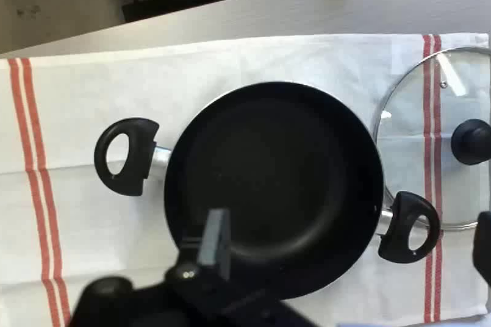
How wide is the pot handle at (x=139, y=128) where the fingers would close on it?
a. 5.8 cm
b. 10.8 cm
a. 5.8 cm
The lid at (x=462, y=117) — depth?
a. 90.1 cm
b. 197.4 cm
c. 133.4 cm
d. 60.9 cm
d. 60.9 cm
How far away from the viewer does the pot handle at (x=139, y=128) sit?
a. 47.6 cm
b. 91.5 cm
a. 47.6 cm
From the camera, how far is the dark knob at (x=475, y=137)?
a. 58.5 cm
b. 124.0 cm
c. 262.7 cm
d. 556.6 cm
a. 58.5 cm
